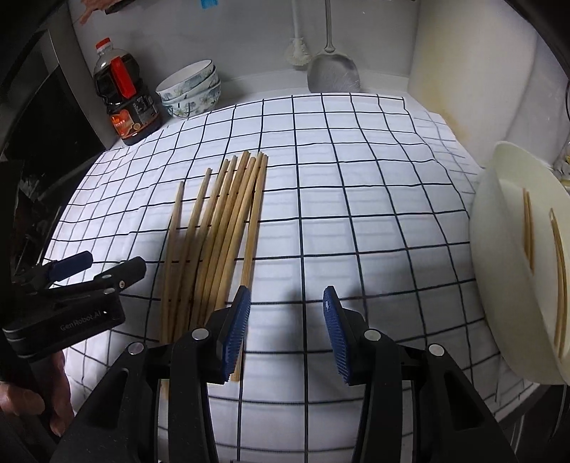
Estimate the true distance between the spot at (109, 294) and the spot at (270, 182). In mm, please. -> Roughly 189 mm in a straight line.
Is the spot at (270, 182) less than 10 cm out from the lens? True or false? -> false
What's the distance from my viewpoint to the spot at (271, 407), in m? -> Estimated at 0.122 m.
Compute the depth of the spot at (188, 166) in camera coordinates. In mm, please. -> I'd estimate 267 mm.
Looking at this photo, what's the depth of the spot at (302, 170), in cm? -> It's 23.7 cm away.
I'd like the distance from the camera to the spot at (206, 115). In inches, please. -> Estimated at 12.2 in.
